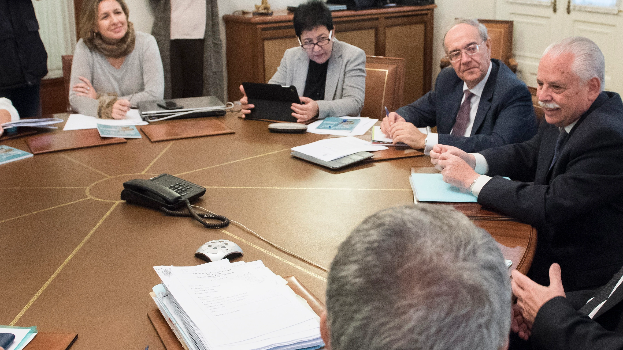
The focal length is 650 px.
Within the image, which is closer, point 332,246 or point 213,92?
point 332,246

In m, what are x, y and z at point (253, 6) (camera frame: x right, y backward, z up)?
(-0.47, -5.37, 1.38)

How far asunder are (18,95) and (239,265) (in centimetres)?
283

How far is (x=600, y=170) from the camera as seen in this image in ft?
6.37

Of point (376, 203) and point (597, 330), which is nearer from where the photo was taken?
point (597, 330)

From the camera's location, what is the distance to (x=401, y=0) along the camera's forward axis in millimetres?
5797

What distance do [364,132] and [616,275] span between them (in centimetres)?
148

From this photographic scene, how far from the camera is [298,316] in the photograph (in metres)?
1.32

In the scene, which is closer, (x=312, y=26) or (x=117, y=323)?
(x=117, y=323)

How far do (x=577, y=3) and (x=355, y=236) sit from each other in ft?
16.1

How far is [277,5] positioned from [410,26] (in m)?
1.23

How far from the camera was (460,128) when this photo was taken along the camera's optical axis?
122 inches

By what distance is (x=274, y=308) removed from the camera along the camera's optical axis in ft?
4.44

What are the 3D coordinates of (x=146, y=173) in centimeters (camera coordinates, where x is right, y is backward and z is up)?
(-61, -242, 1)

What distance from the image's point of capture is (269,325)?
1279mm

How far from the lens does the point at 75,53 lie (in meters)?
3.52

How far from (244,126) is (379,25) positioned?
114 inches

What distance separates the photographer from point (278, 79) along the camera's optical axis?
12.0 ft

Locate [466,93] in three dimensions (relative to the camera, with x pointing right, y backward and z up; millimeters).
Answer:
(721, -3050, 379)

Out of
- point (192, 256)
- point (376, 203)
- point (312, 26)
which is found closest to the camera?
point (192, 256)

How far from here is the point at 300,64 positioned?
3.57 m

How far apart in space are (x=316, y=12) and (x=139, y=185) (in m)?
1.63

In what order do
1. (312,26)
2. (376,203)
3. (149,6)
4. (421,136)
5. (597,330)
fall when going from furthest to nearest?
1. (149,6)
2. (312,26)
3. (421,136)
4. (376,203)
5. (597,330)
